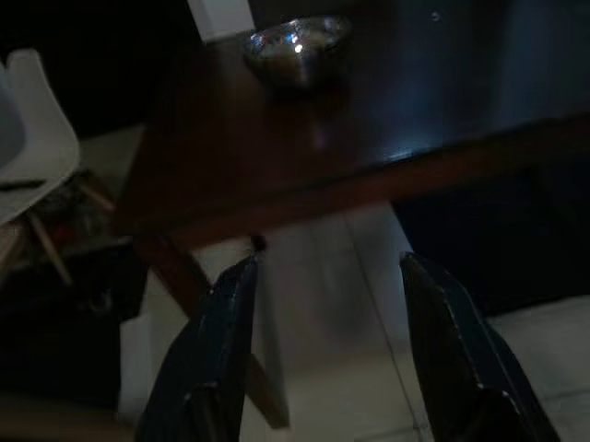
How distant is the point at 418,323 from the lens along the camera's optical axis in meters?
0.096

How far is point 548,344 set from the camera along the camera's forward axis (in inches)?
31.75

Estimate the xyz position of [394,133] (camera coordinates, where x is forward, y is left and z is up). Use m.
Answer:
(0.389, -0.098, 0.088)

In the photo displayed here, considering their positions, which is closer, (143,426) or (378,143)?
(143,426)

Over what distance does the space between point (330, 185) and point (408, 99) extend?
160 mm

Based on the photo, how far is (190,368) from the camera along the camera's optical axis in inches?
2.72

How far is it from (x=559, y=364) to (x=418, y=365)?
891 mm

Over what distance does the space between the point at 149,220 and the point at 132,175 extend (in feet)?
0.344

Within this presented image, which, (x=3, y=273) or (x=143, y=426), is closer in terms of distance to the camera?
(x=143, y=426)

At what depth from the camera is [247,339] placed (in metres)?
0.089

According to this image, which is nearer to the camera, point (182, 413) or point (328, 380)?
point (182, 413)

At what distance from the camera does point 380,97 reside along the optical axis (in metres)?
0.452

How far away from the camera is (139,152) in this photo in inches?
19.41

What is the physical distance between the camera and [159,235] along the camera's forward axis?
15.36 inches

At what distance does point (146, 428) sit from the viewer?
6.1cm

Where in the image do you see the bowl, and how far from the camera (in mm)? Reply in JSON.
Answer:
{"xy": [297, 38], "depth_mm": 549}

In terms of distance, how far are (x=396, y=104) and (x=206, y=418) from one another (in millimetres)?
423

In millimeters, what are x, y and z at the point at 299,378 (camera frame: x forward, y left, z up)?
(875, 1, -371)
